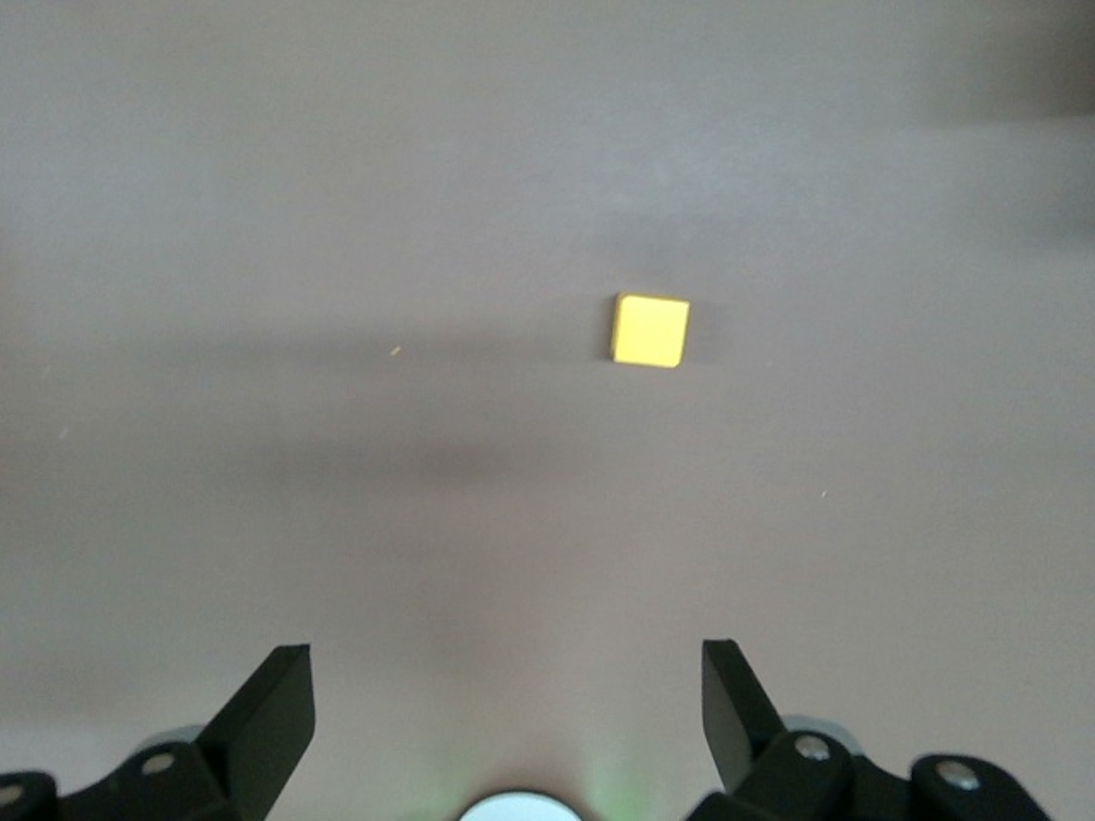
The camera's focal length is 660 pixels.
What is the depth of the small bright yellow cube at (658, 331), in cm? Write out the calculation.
Physical size ≈ 5.4 cm
Opposite edges: (615, 326), (685, 335)
Size in pixels = √((685 - 615)² + (335 - 326)²) = 71 px
Distance from the camera = focal length × physical size / size in pixels = 660 × 5.4 / 71 = 50.2 cm
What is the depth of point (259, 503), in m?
0.60
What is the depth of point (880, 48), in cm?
48.9
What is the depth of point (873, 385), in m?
0.55
